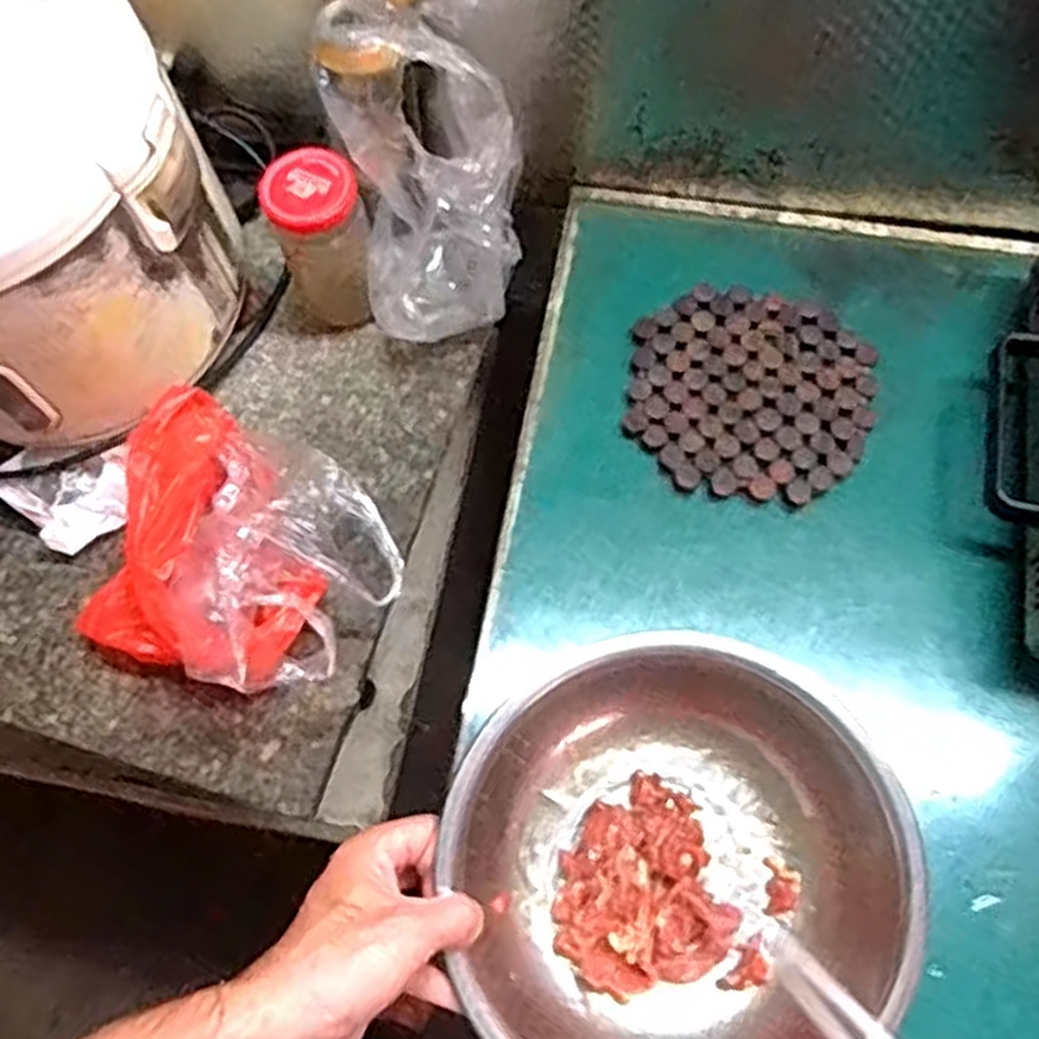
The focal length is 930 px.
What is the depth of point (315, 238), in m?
0.64
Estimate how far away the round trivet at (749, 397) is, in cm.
66.4
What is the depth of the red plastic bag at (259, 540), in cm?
60.7
